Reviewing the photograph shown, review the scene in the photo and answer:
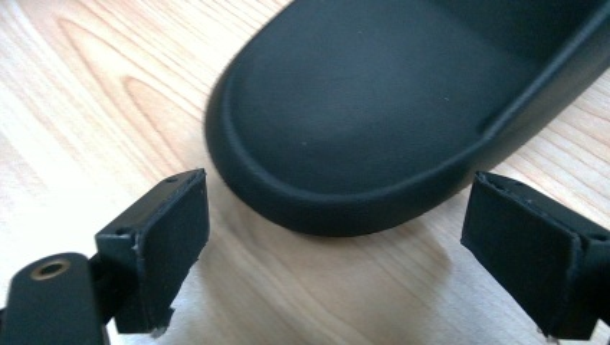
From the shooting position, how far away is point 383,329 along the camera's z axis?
0.315ft

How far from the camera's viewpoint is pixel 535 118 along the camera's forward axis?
0.360 ft

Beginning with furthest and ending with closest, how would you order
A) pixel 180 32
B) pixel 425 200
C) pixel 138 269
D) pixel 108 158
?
pixel 180 32 → pixel 108 158 → pixel 425 200 → pixel 138 269

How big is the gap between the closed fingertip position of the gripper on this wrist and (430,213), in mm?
38

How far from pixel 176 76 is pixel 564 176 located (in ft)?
0.533

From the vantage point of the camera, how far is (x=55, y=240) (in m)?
0.101

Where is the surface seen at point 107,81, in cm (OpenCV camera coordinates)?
(-8.1, -3.8, 12.8)

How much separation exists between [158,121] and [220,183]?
4.4 cm

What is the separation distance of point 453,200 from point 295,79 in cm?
7.3

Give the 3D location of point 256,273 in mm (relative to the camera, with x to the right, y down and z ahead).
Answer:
(-15, 32, 100)

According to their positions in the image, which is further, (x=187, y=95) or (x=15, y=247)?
(x=187, y=95)

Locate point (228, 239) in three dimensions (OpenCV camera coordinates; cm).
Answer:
(-2.5, 2.2, 10.4)

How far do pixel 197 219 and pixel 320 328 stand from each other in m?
0.050

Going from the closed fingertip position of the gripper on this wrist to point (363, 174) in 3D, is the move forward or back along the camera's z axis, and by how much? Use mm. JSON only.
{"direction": "back", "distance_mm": 21}

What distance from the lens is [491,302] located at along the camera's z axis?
101 millimetres

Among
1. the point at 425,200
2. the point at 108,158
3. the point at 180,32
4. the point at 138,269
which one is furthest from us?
the point at 180,32

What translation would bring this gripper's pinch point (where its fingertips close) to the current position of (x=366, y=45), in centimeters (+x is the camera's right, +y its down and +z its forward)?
(1.5, -5.7, 0.6)

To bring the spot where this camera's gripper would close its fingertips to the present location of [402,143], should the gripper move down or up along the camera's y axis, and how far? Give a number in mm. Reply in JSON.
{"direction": "up", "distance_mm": 18}

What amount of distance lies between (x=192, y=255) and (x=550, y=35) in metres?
0.138

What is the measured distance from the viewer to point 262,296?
3.84 inches

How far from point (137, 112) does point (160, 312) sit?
86 millimetres

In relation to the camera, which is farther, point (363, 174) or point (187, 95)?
point (187, 95)

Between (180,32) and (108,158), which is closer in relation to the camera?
(108,158)

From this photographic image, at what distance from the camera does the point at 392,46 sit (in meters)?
0.117

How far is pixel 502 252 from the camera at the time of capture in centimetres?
7.6

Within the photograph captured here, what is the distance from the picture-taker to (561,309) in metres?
0.062

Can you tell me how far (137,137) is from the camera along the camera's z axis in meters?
0.118
